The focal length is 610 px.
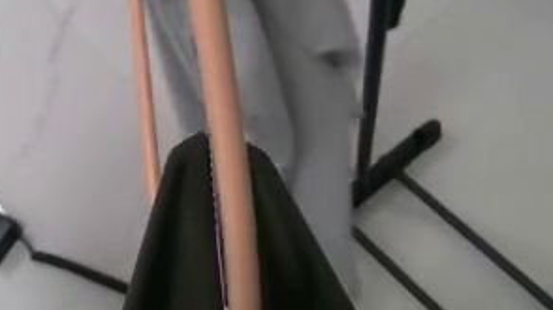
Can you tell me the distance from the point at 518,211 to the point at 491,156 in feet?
0.38

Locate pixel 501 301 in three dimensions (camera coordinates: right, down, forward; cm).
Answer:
(37.2, 25.0, 110.5)

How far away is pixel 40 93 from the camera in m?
1.39

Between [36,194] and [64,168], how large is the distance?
0.277 ft

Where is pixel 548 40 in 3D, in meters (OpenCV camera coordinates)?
(0.539, -0.232, 1.355)

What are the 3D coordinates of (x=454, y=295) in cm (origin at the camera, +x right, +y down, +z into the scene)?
(29.9, 24.6, 111.5)

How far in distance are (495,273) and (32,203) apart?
912mm

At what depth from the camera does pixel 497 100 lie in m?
1.30

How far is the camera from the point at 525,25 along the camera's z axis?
137.8cm

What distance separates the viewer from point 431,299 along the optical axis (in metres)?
1.11

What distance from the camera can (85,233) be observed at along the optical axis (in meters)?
1.21

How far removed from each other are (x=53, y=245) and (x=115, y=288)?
0.572 feet

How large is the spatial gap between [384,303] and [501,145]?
38.9cm

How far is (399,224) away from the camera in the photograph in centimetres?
118.5

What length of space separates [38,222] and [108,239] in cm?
16.5

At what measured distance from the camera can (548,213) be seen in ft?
3.87

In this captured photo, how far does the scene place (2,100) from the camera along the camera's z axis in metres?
1.39

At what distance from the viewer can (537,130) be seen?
126.2 centimetres
